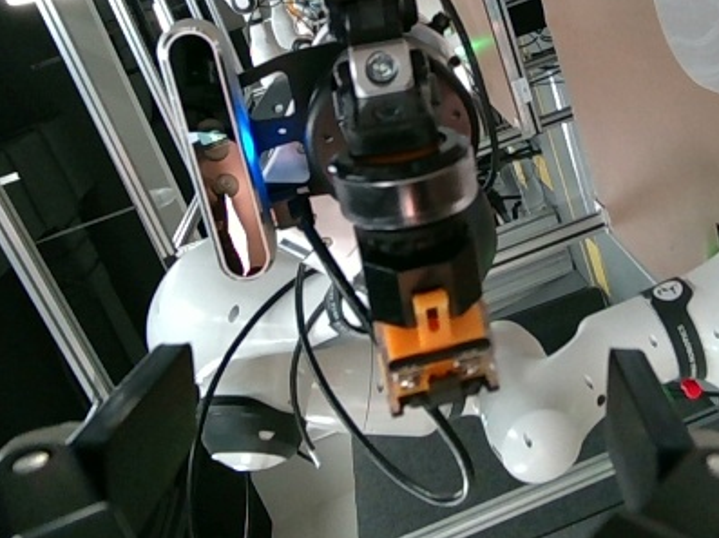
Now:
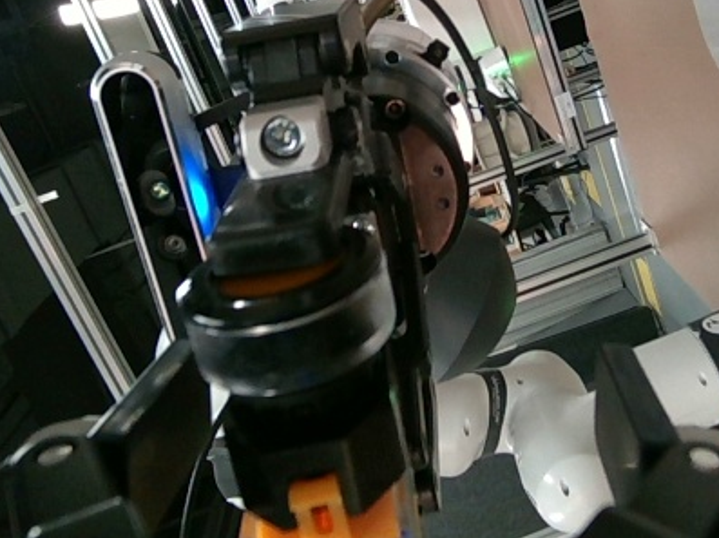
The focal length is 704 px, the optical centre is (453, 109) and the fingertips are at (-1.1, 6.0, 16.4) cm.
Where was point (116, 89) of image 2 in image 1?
[181, 50]
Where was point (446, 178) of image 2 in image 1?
[462, 121]
